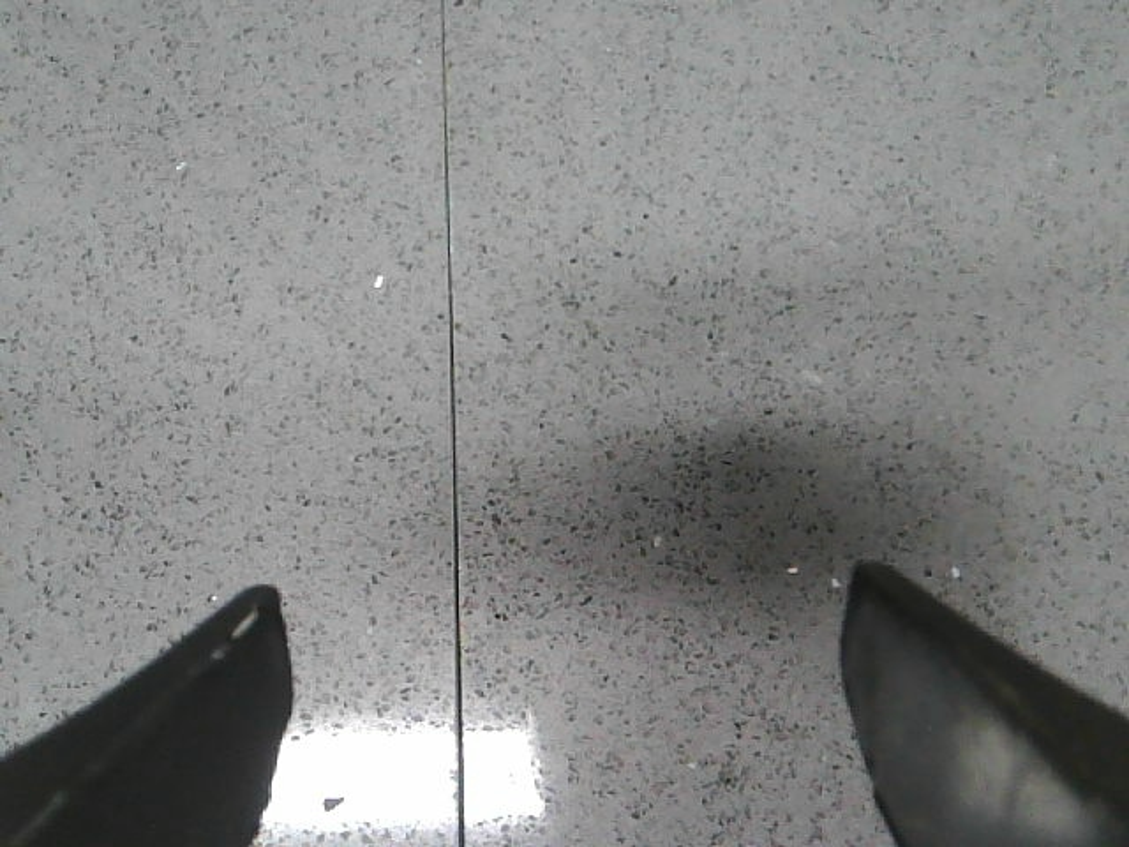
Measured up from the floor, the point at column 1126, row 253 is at 0 centimeters.
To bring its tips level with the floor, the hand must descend 18 centimeters.
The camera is 30 centimeters above the floor.
